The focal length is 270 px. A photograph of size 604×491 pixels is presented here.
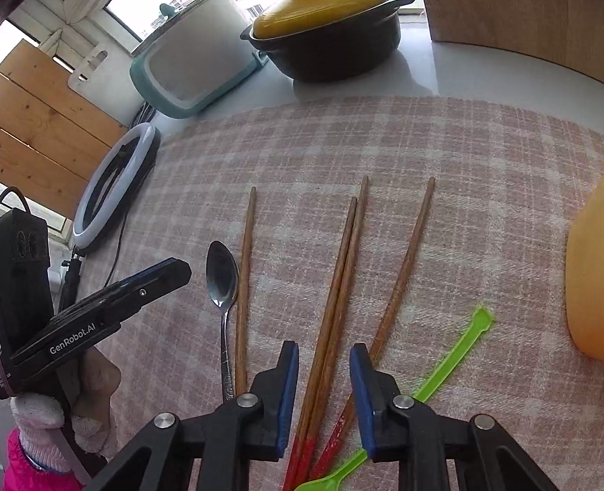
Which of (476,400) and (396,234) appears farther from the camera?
(396,234)

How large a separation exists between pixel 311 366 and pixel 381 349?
0.044 metres

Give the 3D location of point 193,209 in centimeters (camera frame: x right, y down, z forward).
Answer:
(-11.2, -3.9, 26.4)

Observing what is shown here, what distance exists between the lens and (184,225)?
0.261 meters

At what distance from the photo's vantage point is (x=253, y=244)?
21.1cm

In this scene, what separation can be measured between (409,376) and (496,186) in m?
0.136

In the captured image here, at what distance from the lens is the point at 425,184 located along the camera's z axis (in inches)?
6.66

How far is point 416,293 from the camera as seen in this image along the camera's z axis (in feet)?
0.480

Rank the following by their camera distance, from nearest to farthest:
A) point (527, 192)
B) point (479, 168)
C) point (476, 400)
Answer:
point (476, 400) → point (527, 192) → point (479, 168)

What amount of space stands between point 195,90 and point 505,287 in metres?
0.409

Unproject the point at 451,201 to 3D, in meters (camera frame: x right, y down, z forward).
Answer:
(0.096, -0.031, 0.157)

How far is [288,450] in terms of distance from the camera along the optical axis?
140mm

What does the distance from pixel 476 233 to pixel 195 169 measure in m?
0.286

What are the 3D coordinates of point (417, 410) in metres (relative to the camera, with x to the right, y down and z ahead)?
(0.034, 0.048, 0.064)

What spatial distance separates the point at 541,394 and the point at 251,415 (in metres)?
0.154

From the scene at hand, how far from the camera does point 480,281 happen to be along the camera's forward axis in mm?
131

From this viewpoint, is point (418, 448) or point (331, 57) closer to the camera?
point (418, 448)

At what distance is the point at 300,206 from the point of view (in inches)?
8.06

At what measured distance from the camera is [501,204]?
14.1cm

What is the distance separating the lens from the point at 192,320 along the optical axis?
0.694ft

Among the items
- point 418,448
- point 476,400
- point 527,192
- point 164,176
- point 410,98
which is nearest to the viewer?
point 418,448

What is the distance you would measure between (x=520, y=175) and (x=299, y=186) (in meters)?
0.169
